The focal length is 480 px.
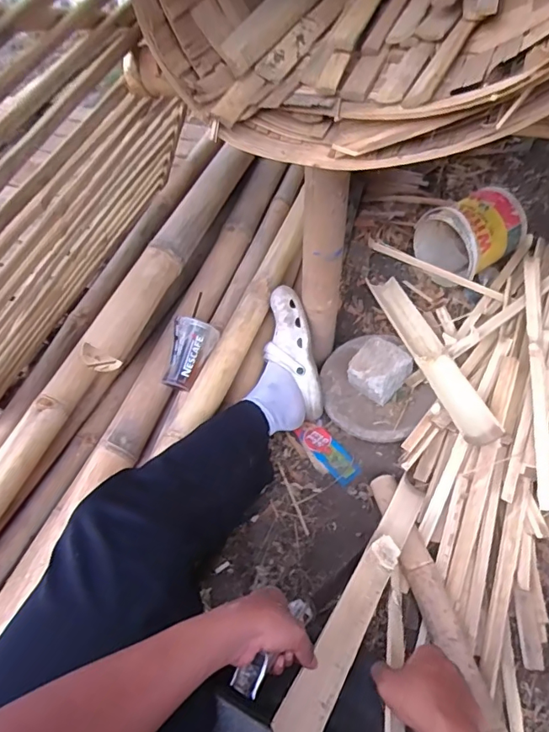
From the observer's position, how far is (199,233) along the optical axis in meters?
1.04

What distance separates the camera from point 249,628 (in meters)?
0.46

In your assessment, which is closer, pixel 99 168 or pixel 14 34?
pixel 14 34

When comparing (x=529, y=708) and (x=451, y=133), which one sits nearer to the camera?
(x=451, y=133)

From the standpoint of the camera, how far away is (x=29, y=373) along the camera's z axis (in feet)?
3.29

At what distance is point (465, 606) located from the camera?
0.78 meters

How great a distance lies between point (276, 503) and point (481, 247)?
0.71m

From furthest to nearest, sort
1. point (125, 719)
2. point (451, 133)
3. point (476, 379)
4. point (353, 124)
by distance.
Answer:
1. point (476, 379)
2. point (353, 124)
3. point (451, 133)
4. point (125, 719)

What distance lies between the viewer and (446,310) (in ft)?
3.60

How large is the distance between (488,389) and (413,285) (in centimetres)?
36.8

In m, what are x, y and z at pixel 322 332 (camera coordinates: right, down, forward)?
(0.095, -0.066, 0.961)

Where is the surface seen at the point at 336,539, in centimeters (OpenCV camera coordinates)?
(11.2, 31.4, 87.3)

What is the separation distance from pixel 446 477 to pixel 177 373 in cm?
52.8

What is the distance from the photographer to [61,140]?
0.63 meters

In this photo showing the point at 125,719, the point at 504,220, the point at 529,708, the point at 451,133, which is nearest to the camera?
the point at 125,719

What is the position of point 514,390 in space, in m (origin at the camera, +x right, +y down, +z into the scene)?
(0.453, 0.047, 0.910)

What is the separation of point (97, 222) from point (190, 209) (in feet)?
0.62

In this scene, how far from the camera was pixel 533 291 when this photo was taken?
37.96 inches

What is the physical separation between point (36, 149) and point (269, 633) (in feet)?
1.97

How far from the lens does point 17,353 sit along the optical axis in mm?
896

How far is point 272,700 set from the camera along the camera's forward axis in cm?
50.3

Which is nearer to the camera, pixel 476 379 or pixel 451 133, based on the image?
pixel 451 133

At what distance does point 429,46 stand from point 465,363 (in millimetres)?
626
